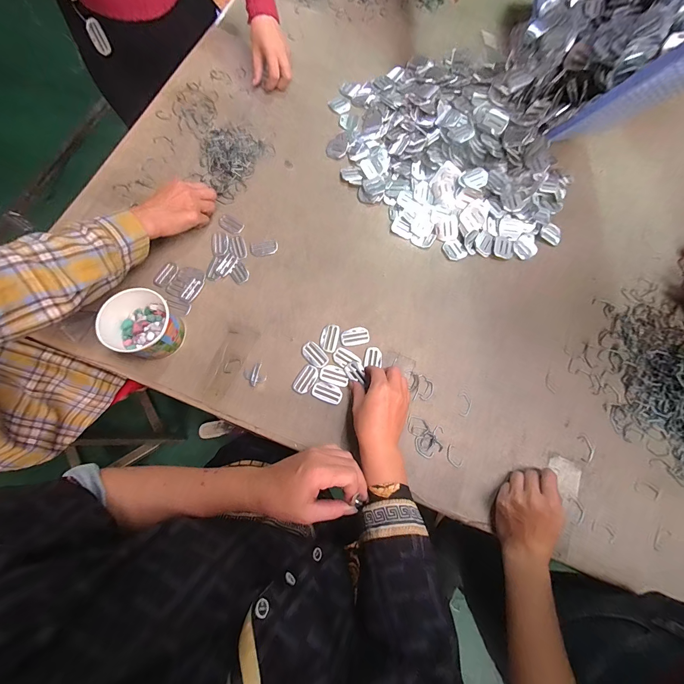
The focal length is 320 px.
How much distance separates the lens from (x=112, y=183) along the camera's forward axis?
58.2 centimetres

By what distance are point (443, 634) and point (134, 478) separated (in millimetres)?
347

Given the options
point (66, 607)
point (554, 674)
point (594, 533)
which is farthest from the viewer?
point (594, 533)

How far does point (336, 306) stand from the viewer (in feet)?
1.72

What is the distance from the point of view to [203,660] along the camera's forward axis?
21.0 cm

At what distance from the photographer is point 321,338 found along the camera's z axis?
505mm

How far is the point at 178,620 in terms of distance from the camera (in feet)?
0.73

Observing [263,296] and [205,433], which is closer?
[263,296]

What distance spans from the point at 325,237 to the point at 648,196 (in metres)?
0.62

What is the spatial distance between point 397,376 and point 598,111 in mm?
452

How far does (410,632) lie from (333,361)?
0.32 m

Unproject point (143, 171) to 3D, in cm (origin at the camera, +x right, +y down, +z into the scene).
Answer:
(-37.6, -32.3, 59.9)

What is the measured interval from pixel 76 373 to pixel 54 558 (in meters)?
0.49

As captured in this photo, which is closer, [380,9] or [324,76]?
[324,76]

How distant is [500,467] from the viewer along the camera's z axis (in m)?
0.46

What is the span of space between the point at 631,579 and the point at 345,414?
0.44 metres

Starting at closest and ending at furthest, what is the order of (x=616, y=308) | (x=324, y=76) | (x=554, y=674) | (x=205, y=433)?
(x=554, y=674)
(x=616, y=308)
(x=324, y=76)
(x=205, y=433)

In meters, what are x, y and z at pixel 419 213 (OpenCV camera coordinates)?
(0.137, -0.229, 0.563)

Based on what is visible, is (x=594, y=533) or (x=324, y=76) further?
(x=324, y=76)

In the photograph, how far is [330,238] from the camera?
557mm

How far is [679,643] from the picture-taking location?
0.971ft

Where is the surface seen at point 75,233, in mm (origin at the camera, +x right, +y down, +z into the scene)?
(-346, -141, 411)

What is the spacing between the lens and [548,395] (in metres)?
0.49
